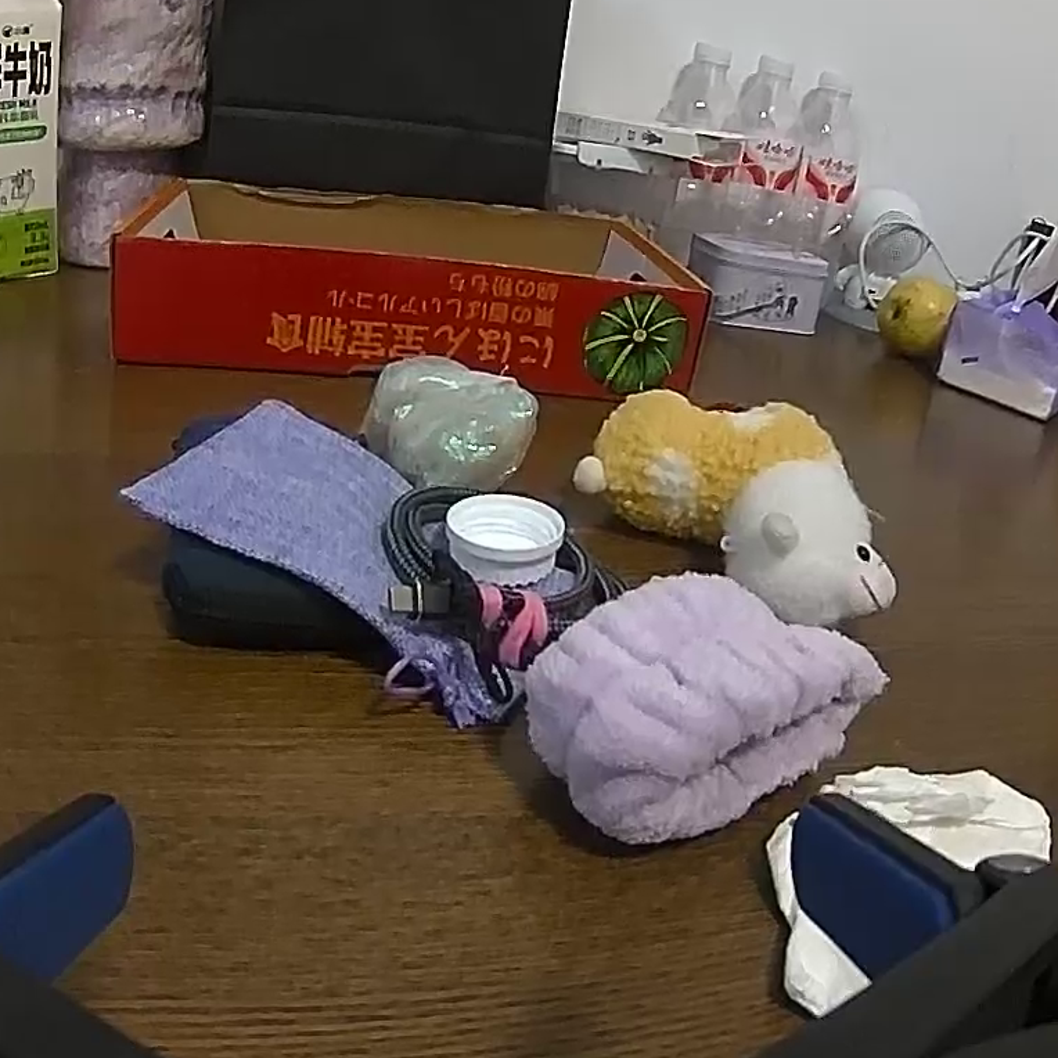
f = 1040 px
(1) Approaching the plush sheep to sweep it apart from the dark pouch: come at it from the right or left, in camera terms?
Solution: left
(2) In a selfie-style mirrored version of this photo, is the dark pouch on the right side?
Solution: yes
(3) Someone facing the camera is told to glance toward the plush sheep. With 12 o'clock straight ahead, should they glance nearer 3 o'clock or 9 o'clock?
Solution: 9 o'clock
